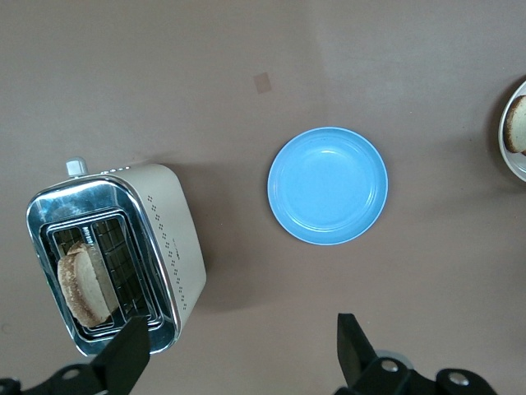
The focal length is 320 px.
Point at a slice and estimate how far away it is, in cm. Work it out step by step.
Position in the image: (88, 292)
Edges: (71, 247), (100, 322)
Apparent size = sqrt((100 - 71)^2 + (322 - 247)^2) = 80 px
Real size ≈ 9.8 cm
Depth = focal length * real size / apparent size = 320 * 9.8 / 80 = 39.2 cm
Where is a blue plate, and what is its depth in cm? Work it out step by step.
Position in the image: (327, 177)
Edges: (268, 185), (387, 185)
Apparent size = 387 - 268 = 119 px
Real size ≈ 20.0 cm
Depth = focal length * real size / apparent size = 320 * 20.0 / 119 = 53.8 cm
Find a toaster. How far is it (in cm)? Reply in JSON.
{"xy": [128, 211], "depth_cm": 38.4}
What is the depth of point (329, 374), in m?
0.629
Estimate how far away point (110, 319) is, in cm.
42.0
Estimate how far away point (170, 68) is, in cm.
52.5
